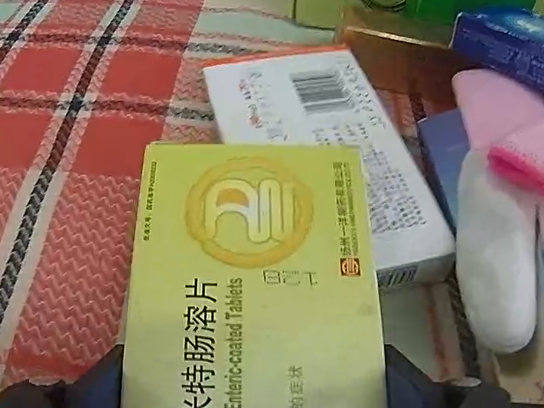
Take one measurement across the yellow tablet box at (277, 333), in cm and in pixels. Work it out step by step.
Real size ≈ 6.1 cm
Endpoints: (125, 333), (381, 333)
Size in pixels = 381 - 125 = 256 px
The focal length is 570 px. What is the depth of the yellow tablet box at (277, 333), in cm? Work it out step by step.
Depth = focal length * real size / size in pixels = 570 * 6.1 / 256 = 13.6 cm
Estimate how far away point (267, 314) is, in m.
0.133
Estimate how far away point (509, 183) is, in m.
0.167
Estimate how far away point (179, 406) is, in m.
0.124
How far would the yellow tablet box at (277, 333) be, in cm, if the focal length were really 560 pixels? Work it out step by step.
Depth = focal length * real size / size in pixels = 560 * 6.1 / 256 = 13.3 cm
